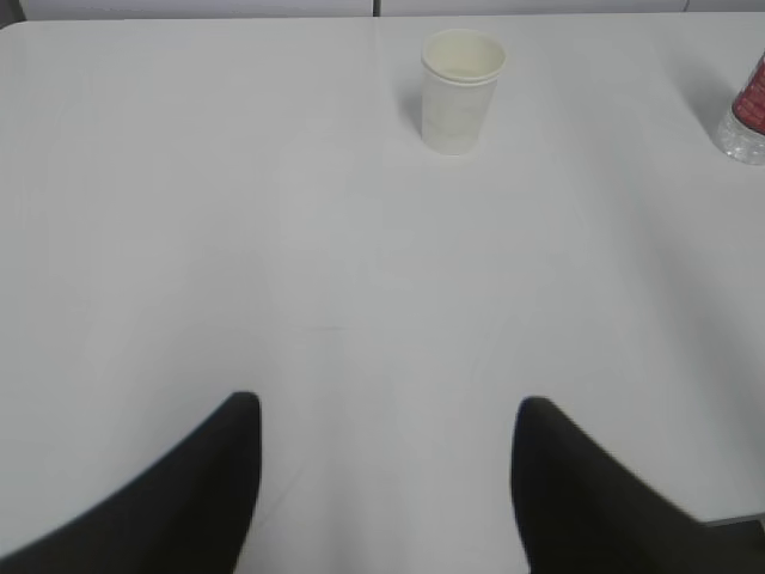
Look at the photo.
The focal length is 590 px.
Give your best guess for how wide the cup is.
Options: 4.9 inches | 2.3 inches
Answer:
2.3 inches
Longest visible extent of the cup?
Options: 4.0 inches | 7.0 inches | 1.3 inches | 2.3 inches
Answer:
4.0 inches
